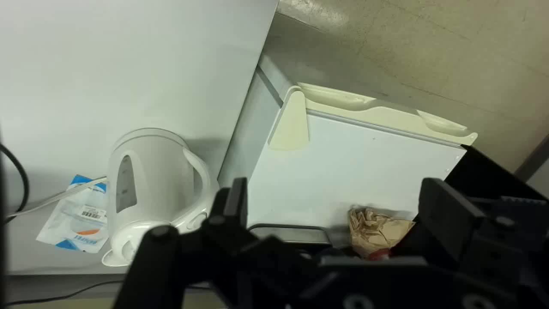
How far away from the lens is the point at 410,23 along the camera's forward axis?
1.546m

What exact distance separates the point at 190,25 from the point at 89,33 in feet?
0.526

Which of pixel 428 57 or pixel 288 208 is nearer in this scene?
pixel 288 208

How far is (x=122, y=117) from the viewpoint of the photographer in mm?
607

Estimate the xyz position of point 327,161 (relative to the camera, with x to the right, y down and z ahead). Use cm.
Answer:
(10.4, 1.1, 62.9)

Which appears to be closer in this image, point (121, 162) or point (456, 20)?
point (121, 162)

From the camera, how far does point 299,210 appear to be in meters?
0.696

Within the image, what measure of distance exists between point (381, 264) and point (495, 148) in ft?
9.001

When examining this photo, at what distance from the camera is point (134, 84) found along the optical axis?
577 mm

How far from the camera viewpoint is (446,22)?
5.250ft

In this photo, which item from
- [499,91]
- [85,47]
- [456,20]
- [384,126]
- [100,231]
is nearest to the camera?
[85,47]

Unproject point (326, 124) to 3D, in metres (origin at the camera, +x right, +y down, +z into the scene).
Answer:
(0.092, -0.057, 0.574)

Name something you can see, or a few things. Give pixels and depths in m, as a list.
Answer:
- white kettle (149, 180): 0.525 m

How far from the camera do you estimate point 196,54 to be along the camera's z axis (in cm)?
57.8

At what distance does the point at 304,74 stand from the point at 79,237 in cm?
64.4

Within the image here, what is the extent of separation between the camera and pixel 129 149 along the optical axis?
58.5 cm

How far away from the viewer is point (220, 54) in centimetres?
59.0

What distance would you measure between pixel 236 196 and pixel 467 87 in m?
2.167
